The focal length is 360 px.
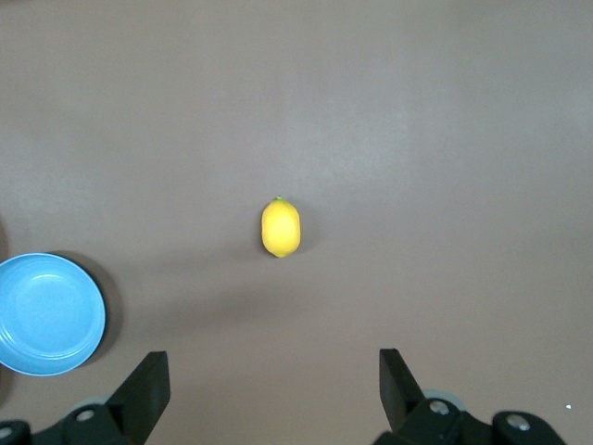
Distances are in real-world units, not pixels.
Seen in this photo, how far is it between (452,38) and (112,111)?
549mm

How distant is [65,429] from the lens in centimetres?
9.7

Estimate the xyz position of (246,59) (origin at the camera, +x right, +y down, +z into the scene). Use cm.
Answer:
(-8.2, -25.6, 55.7)

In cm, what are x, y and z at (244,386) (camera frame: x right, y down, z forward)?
(-9.2, 27.4, 60.4)

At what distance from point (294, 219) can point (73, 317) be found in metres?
0.388

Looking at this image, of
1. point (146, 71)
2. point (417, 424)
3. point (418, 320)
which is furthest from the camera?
point (418, 320)

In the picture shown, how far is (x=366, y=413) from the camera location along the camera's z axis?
0.614 metres

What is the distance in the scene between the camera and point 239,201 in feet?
1.893

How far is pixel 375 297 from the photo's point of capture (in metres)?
0.597

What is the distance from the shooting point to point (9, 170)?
22.09 inches

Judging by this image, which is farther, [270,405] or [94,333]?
[270,405]

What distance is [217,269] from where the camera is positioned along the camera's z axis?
585mm

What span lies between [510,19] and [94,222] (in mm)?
740

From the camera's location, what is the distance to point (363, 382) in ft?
1.998

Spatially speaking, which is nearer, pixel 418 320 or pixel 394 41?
pixel 394 41

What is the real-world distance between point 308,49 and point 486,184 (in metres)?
0.362

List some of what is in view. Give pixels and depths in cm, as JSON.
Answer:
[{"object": "blue plate", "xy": [46, 316], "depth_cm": 56.7}]

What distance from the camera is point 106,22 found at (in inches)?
21.54
